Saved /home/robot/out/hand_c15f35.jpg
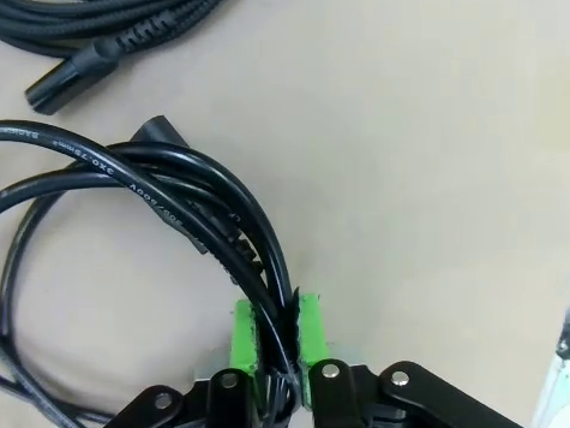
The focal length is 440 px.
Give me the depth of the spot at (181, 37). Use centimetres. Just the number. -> 14.4
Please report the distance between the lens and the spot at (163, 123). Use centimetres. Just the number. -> 14.6
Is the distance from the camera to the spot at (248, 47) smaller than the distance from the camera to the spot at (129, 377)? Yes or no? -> yes
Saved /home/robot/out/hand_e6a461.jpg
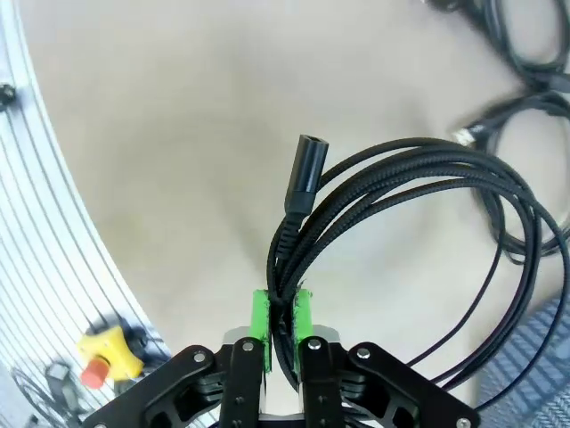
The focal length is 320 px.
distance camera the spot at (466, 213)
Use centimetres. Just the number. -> 25.4
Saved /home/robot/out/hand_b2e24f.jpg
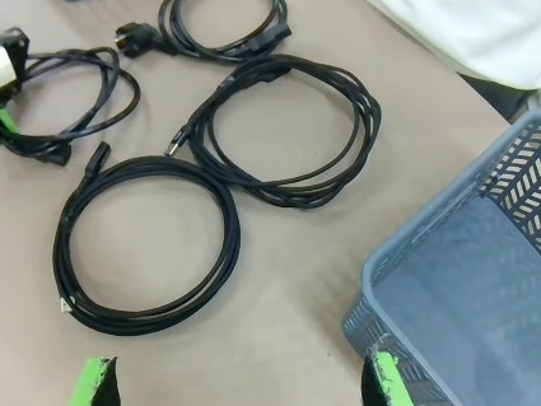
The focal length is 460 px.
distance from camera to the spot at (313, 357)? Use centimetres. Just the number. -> 35.9
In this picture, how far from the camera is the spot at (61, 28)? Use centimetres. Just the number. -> 50.1
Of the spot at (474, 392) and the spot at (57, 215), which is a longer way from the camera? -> spot at (57, 215)
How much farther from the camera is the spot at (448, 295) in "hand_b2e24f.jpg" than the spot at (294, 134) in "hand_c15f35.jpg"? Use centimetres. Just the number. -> 22.1
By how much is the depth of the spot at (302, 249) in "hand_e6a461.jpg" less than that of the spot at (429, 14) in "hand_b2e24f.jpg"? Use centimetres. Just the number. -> 33.9
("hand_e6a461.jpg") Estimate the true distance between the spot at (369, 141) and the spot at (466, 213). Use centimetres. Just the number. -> 11.3
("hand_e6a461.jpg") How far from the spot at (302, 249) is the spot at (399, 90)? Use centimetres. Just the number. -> 16.1
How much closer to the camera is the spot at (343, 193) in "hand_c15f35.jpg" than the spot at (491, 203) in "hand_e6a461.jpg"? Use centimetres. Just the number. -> 7.1
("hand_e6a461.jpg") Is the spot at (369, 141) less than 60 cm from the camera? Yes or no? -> yes
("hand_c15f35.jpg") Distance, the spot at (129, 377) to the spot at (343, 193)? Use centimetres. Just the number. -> 12.8
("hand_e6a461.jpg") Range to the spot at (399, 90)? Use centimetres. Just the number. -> 21.8
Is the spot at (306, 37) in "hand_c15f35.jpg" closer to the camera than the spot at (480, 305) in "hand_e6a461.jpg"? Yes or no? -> yes
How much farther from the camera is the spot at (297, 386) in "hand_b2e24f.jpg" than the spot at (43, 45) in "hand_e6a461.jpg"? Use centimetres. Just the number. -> 16.4
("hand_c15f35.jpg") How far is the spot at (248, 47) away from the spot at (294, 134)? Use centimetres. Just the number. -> 3.6
